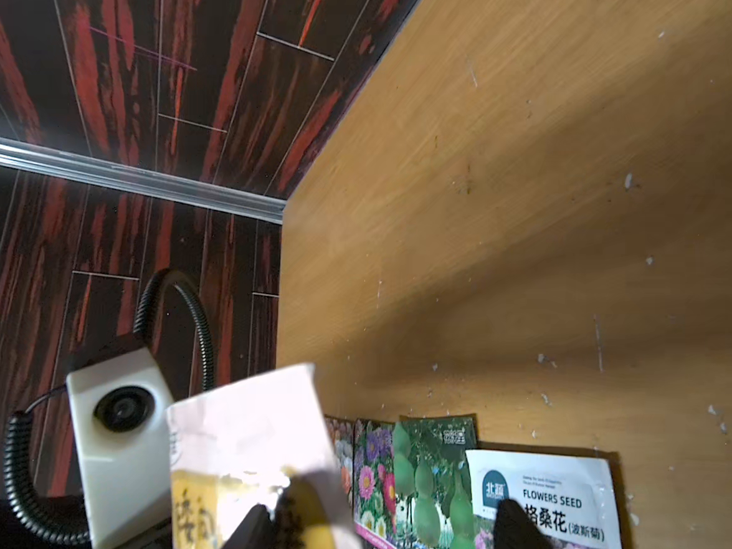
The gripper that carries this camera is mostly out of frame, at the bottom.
- lateral/vertical alignment correction for the packet @ (251,448)
Use mm.
- left 30 millimetres / up 9 millimetres
- how far ahead of the gripper tips is the packet @ (251,448) along its axis
Use mm.
- 12 millimetres
